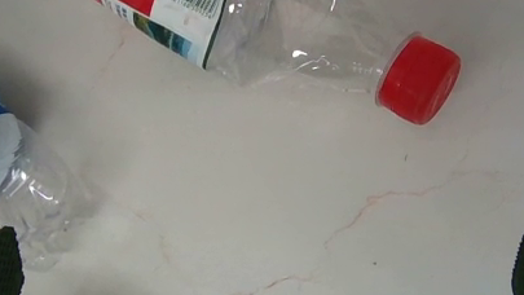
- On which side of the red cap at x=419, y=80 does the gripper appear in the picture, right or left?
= left
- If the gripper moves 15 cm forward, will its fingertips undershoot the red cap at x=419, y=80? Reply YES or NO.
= NO
